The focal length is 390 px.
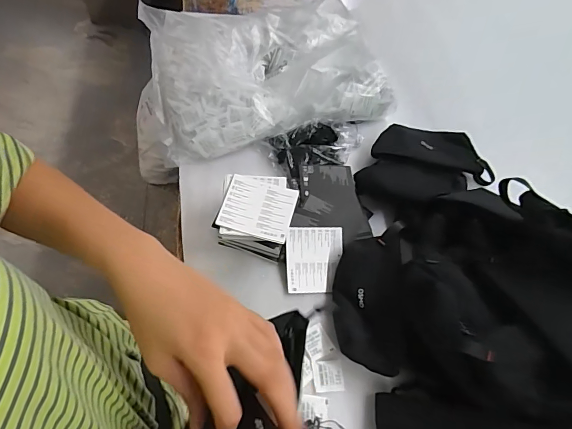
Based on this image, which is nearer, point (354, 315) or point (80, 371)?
point (80, 371)

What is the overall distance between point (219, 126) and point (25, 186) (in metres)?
0.396

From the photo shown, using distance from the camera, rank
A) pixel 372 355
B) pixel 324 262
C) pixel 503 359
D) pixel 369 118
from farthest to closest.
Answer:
pixel 369 118
pixel 324 262
pixel 372 355
pixel 503 359

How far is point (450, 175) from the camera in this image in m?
0.695

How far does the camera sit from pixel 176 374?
10.43 inches

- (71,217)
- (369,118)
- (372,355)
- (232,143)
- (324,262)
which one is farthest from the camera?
(369,118)

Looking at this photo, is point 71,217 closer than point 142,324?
No

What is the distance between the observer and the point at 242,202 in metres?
0.565

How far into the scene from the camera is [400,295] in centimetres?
52.4

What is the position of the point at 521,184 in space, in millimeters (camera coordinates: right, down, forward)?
(284, -37, 501)

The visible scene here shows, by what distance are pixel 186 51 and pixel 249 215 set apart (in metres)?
0.376

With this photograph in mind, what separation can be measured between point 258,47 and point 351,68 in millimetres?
189

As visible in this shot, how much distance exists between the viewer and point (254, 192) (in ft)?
1.891

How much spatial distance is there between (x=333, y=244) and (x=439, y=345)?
0.691ft

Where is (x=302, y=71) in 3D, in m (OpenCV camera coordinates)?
(0.029, -0.266, 0.734)

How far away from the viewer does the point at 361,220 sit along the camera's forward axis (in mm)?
656

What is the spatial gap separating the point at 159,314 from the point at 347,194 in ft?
1.480

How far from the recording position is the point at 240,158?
70.3 cm

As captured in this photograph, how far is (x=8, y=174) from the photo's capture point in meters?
0.309

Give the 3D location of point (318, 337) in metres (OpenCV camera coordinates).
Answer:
(0.045, 0.175, 0.562)

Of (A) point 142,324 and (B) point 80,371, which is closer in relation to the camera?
(B) point 80,371

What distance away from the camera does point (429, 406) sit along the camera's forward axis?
49.9cm

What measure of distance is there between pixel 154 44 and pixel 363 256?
56.3 cm
